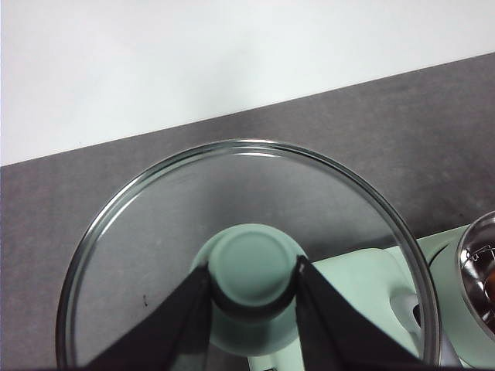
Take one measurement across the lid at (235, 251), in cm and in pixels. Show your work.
Real size ≈ 15.2 cm
Edge pixels: (75, 253), (419, 250)
Size in pixels = √((419 - 75)² + (253 - 250)²) = 344 px
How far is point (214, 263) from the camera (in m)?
0.109
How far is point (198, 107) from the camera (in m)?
0.588
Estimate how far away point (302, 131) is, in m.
0.596
